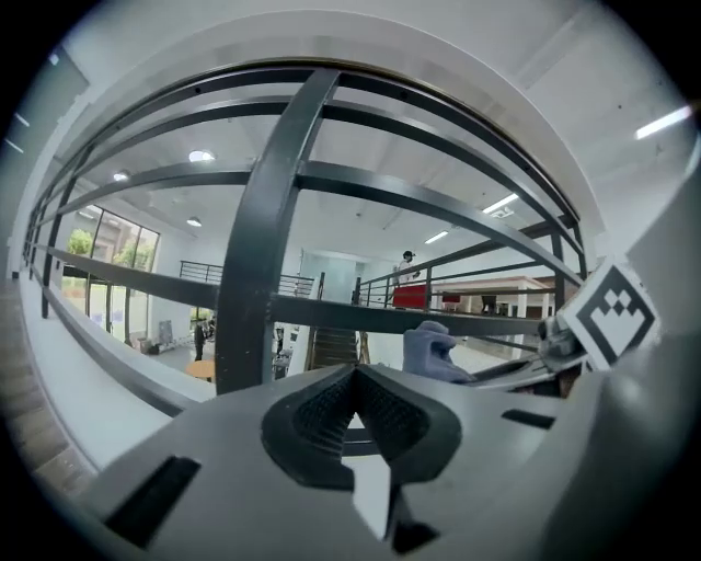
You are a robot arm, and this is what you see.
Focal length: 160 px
measured depth of the spot at pixel 400,247 (m): 7.03
distance between the spot at pixel 401,153 and the spot at pixel 348,145 (m): 1.20
closer: the spot at pixel 382,340 or the spot at pixel 204,237: spot at pixel 382,340
the spot at pixel 319,141 camera range (m): 3.06
viewer distance to the spot at pixel 322,137 (m): 2.93
measured distance the spot at pixel 204,237 to the spot at pixel 319,141 (m): 6.39
